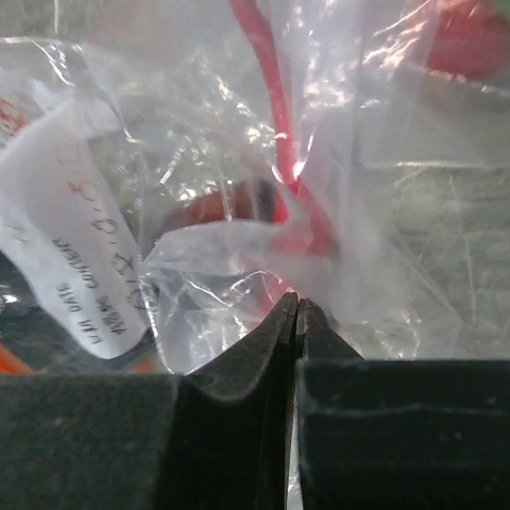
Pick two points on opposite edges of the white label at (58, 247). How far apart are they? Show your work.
Real size ~ 8.4 cm
Edges: (34, 120), (76, 339)
Size in pixels = sqrt((76 - 34)**2 + (339 - 120)**2) = 223 px
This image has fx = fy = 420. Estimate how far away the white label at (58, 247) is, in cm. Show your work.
Depth = focal length * real size / size in pixels = 420 * 8.4 / 223 = 15.8 cm
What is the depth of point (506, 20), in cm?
14.8
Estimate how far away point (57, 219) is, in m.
0.154
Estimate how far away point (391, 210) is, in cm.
17.6
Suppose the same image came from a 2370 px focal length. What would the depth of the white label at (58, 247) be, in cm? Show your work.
Depth = focal length * real size / size in pixels = 2370 * 8.4 / 223 = 89.3 cm
